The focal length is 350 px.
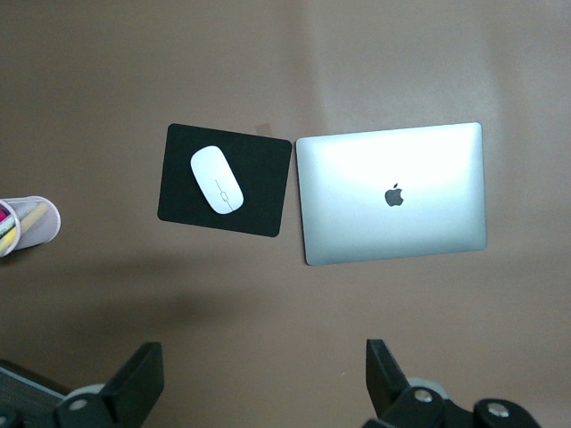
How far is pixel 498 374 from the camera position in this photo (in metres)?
0.60

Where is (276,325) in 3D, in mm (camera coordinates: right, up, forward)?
(-21, -186, 594)

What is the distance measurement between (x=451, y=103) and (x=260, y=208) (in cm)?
35.5

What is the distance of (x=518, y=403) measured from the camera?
0.60 metres

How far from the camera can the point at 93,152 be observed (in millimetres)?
569

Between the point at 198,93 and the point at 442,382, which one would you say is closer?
the point at 198,93

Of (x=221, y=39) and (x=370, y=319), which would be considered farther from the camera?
(x=370, y=319)

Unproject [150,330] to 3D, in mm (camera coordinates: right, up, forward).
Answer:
(-239, -195, 596)

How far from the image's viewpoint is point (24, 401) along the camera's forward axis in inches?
22.40

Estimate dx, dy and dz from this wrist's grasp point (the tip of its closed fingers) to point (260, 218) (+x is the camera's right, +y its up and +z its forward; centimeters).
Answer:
(-3.5, 6.2, 41.3)

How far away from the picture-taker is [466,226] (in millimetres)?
570

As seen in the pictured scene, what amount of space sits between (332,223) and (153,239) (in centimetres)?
30.1

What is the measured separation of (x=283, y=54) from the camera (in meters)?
0.55

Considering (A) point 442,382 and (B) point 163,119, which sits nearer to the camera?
(B) point 163,119

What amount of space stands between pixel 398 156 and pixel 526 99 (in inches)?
9.01

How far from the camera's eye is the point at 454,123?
1.842 feet

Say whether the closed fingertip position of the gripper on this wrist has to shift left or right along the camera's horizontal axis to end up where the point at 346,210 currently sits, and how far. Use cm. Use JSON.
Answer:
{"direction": "right", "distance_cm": 10.6}

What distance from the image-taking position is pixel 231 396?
0.60m

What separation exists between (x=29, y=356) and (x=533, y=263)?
0.89m

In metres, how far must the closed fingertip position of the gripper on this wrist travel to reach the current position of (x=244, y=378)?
0.49

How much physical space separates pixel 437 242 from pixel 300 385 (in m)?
0.34

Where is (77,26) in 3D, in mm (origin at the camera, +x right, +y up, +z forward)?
(-340, 308, 552)

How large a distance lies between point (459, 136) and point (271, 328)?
44.7cm

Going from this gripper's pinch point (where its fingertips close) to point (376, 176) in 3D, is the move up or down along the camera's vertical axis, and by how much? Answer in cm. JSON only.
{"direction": "up", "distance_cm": 12.9}

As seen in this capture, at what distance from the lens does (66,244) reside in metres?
0.58
